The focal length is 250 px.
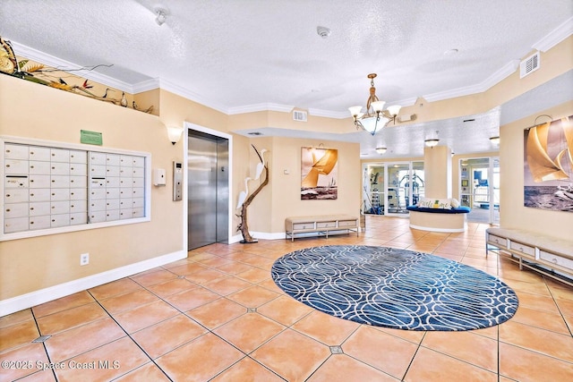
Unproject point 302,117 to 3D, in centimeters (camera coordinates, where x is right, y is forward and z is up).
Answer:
(34, 542, 161)

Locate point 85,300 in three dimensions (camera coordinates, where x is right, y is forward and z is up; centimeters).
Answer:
(-235, 288, -128)

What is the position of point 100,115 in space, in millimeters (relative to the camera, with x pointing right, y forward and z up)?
(-2474, 3283, 1002)

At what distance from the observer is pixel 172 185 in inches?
167

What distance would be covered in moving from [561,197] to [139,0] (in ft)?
19.1

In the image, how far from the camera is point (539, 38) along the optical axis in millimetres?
2801

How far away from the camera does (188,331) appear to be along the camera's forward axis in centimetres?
225

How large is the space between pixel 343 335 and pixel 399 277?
1733mm

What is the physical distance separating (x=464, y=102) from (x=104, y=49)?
5571mm

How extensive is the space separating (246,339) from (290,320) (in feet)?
1.59

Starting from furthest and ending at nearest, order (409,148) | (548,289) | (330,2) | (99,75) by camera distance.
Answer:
(409,148) → (99,75) → (548,289) → (330,2)

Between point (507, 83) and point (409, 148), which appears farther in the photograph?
point (409, 148)

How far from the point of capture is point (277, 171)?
5.94 metres

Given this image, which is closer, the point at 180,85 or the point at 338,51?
the point at 338,51

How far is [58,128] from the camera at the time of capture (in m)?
2.92

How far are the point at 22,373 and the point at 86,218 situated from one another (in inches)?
73.7

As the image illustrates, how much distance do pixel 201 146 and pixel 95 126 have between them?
1993 mm

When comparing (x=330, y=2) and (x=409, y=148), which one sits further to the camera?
(x=409, y=148)

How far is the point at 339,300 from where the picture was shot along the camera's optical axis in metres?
2.86

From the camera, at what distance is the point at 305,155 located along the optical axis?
20.6 feet

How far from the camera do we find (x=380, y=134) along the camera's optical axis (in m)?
5.78

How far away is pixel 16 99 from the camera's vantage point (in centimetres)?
262

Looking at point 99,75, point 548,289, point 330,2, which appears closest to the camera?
point 330,2
